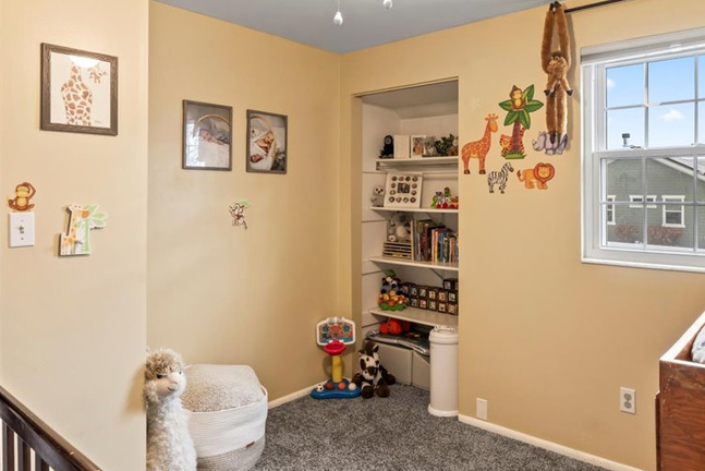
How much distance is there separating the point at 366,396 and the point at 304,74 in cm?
223

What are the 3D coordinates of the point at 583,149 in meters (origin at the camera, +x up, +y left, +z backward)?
(0.45, -1.21, -2.49)

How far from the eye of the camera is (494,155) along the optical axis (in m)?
2.84

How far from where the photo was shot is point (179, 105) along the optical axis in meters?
2.92

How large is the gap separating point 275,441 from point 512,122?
2.21 metres

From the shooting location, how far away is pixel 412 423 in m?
3.10

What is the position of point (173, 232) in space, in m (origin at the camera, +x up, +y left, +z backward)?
(0.03, 0.97, -2.95)

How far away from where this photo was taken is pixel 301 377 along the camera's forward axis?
11.8 ft

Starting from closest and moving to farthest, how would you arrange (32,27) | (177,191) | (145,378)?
1. (32,27)
2. (145,378)
3. (177,191)

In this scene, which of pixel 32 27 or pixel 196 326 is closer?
pixel 32 27

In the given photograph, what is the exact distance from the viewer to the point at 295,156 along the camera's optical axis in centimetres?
347

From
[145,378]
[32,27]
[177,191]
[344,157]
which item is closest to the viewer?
[32,27]

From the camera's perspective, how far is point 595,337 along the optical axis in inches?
97.9

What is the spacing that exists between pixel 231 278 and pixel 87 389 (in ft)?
4.07

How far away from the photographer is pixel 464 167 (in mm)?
2997

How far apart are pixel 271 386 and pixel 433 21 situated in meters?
2.50

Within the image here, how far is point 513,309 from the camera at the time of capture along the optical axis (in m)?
2.82

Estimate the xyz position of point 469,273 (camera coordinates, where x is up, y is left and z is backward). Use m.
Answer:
(-0.22, -0.72, -3.03)

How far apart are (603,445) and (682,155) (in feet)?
4.91

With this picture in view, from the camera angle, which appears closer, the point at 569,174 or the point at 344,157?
the point at 569,174

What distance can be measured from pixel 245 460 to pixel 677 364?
2.15 m

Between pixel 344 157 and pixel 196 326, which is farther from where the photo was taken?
pixel 344 157

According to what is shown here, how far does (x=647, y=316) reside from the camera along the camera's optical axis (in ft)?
7.56
